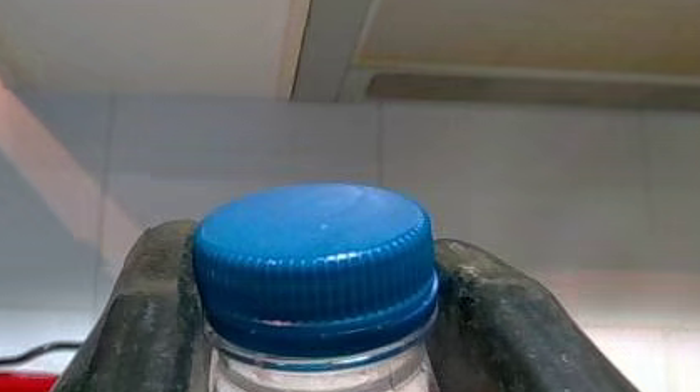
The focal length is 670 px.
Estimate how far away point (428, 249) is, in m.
0.078
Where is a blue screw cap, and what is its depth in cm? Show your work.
Pixel: (313, 249)
Edges: (199, 289), (435, 260)
Span in the image = √((435 − 199)² + (289 − 260)²) = 238 px
True span ≈ 2.8 cm
Depth = focal length × true span ÷ span in the image = 670 × 2.8 ÷ 238 = 7.9 cm
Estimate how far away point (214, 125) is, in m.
0.776
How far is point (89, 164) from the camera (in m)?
0.749
